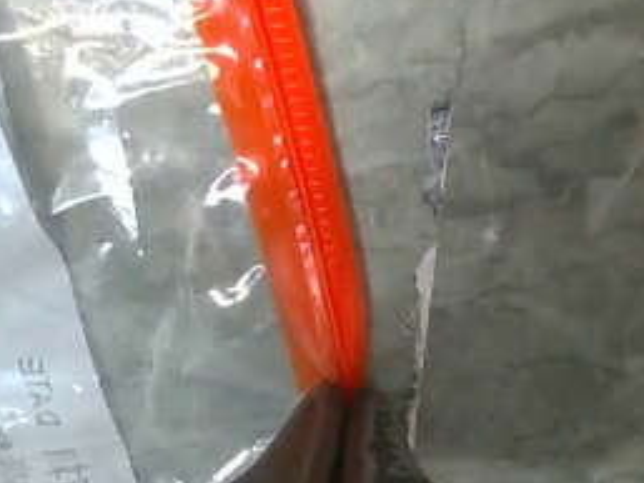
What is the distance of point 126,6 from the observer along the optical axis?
0.12 metres

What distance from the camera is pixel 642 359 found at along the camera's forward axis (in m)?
0.14

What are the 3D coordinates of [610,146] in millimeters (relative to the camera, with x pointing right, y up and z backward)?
(38, 12, -127)

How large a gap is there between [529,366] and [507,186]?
0.03m

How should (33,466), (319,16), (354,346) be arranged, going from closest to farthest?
(319,16)
(354,346)
(33,466)

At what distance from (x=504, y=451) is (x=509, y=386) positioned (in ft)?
0.04

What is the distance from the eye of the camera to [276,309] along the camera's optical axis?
14.4 cm

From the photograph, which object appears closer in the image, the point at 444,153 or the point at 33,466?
the point at 444,153

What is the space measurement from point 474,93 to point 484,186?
1.3 centimetres

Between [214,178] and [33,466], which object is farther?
[33,466]

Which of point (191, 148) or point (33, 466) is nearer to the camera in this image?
point (191, 148)

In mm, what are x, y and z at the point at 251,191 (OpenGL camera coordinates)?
(-9, 7, -135)

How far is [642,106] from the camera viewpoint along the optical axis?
12.4 centimetres

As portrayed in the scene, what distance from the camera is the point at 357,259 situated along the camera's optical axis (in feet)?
0.46

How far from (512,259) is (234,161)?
0.04 meters

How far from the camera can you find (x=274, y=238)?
0.453ft

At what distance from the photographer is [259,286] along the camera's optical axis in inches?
5.62

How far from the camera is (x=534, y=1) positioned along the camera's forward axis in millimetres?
119

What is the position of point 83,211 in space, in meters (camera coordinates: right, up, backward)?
(-0.033, 0.004, -0.140)

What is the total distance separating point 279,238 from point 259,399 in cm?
2.9

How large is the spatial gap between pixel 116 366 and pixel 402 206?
0.05m

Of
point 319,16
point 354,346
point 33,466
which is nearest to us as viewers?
point 319,16

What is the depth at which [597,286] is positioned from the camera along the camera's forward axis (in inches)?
5.40
